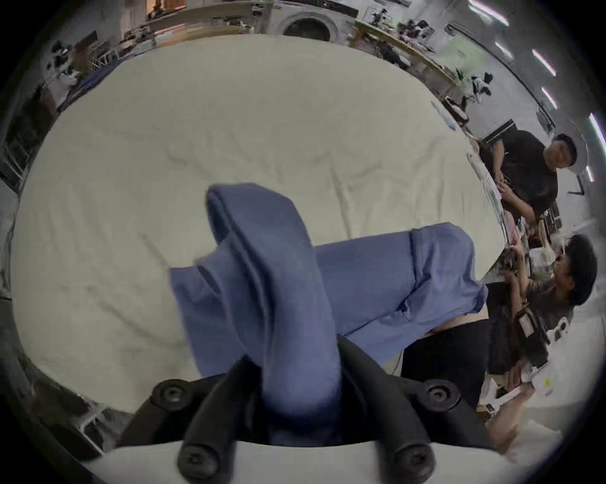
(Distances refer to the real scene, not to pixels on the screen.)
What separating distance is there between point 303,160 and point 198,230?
155 millimetres

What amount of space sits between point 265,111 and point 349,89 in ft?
0.855

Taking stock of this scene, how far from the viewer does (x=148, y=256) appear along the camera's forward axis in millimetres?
143

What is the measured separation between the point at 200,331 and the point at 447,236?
365 millimetres

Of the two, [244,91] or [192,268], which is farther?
[244,91]

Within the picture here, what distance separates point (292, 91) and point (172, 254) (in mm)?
346

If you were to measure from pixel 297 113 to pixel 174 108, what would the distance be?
215mm

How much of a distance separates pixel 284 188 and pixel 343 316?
0.159 metres

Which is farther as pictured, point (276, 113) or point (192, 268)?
point (276, 113)

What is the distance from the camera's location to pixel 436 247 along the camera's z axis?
0.711 feet

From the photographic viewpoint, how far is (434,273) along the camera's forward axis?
0.211 metres

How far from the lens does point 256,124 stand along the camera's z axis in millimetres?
221

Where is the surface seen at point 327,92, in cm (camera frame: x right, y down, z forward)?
(5.2, -32.2, 29.5)

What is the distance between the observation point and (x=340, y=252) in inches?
7.71

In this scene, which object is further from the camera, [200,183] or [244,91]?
[244,91]

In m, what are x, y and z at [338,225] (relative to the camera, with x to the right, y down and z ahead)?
(0.042, -0.020, 0.208)

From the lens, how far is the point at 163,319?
0.433 ft

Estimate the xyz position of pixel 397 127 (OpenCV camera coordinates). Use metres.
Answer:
(0.219, -0.269, 0.325)

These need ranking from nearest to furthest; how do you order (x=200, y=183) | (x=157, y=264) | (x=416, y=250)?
(x=157, y=264)
(x=200, y=183)
(x=416, y=250)

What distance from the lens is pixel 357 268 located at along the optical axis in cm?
19.2

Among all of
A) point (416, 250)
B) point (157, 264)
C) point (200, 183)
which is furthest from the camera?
point (416, 250)

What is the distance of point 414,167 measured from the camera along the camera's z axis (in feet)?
0.956

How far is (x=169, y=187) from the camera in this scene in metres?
0.166
